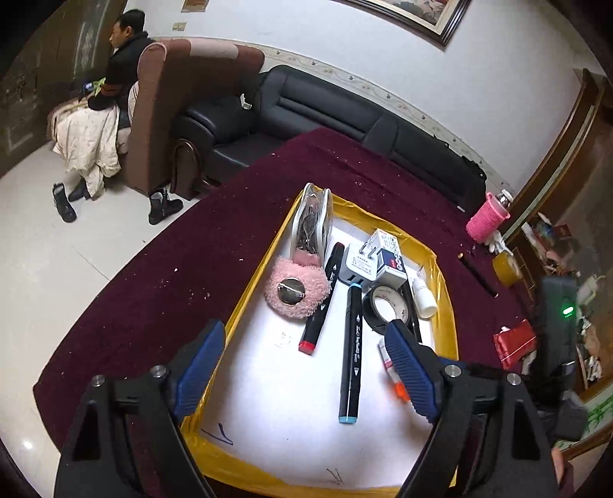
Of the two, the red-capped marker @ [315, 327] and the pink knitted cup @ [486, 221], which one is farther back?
pink knitted cup
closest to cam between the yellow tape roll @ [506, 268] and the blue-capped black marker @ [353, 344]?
blue-capped black marker
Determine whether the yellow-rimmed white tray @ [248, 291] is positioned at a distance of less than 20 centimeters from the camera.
yes
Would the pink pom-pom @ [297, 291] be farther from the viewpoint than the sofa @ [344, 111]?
no
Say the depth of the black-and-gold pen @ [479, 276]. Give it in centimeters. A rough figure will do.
43
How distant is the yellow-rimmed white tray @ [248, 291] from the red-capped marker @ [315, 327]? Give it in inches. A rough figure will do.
3
